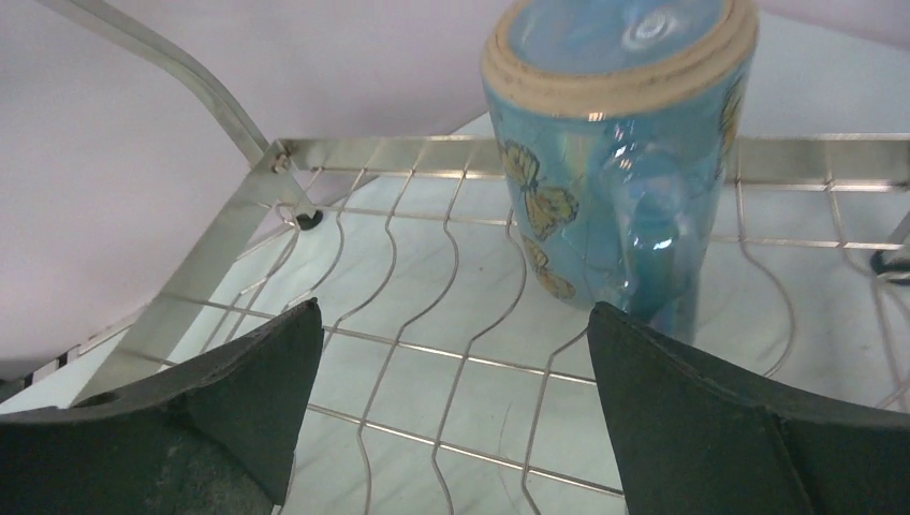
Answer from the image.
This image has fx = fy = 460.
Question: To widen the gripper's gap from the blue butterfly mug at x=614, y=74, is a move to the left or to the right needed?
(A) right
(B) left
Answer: (B) left

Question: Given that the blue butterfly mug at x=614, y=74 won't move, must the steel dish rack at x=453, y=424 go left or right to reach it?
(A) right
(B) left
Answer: (A) right

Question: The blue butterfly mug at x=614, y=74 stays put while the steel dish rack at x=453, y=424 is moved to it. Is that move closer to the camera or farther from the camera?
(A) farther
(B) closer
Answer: (B) closer

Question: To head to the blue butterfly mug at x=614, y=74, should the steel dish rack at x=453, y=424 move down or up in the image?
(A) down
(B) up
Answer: (B) up

